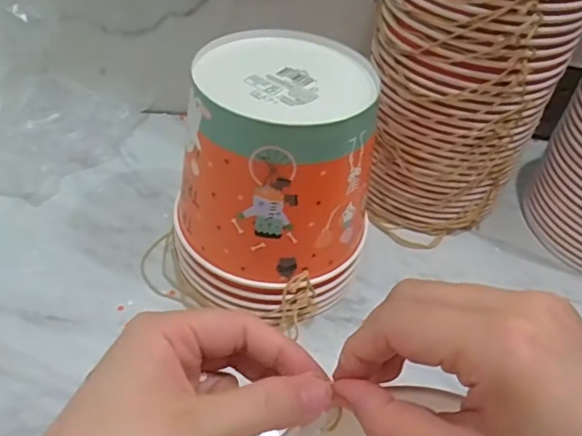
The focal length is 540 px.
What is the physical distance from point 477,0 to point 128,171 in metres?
0.36

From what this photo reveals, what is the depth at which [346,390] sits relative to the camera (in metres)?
0.23

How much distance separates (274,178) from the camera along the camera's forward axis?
1.147 feet

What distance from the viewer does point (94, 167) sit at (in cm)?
55.3

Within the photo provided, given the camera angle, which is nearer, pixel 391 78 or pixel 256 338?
pixel 256 338

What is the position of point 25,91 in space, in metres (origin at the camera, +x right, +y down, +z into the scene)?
(-0.256, -0.122, 0.519)

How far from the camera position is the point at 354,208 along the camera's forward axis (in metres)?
0.40

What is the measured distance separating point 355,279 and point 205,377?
0.24m

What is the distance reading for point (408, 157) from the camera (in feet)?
1.61

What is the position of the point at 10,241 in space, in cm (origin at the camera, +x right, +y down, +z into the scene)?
(-24.7, 2.1, 47.3)

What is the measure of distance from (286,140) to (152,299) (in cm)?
19.2

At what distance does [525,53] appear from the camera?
0.40 m

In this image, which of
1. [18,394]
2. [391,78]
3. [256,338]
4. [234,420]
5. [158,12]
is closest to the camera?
[234,420]

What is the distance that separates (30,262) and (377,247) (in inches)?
12.11

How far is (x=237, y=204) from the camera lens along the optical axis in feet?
1.21

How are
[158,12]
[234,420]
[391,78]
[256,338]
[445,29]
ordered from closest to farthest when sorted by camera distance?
[234,420]
[256,338]
[445,29]
[391,78]
[158,12]

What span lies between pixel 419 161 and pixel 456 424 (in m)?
0.32

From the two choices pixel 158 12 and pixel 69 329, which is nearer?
pixel 69 329

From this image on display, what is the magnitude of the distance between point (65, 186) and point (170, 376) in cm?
36.6

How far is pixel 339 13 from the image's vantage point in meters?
0.55

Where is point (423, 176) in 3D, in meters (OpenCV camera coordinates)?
(0.121, -0.038, 0.497)

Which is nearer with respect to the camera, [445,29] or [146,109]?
[445,29]

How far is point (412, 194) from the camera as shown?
51.4 cm
